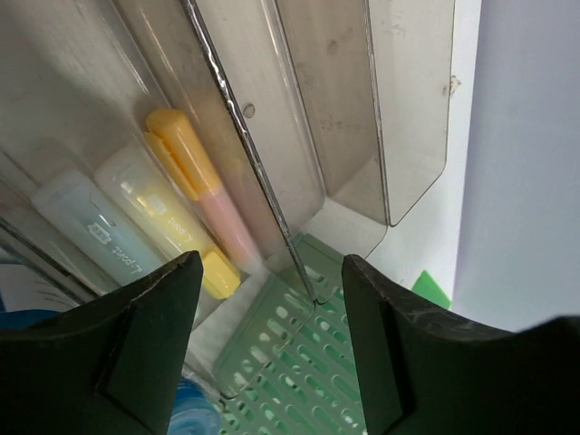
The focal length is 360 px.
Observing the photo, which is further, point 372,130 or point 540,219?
point 540,219

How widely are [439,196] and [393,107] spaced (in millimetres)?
233

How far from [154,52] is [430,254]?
50.2 centimetres

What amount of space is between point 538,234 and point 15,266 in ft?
1.94

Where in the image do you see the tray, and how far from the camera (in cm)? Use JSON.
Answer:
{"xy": [273, 91], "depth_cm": 21.3}

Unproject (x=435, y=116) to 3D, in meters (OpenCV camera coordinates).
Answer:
(0.112, -0.077, 0.261)

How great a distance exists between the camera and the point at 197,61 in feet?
0.41

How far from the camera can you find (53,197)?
0.15 m

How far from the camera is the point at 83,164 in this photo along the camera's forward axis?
157 millimetres

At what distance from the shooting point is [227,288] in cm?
22.7

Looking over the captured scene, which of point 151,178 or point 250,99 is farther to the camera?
point 250,99

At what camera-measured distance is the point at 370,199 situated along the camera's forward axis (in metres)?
0.25

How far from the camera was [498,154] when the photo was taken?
1.517ft

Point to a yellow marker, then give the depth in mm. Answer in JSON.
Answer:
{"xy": [196, 172], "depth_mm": 175}

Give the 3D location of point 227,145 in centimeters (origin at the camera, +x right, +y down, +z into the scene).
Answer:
(-2.5, -3.4, 15.9)

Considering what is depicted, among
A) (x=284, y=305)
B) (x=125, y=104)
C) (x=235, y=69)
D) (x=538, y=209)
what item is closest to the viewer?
(x=125, y=104)

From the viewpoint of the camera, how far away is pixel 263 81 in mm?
205

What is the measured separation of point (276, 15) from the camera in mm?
192

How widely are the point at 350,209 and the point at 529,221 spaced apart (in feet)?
1.20
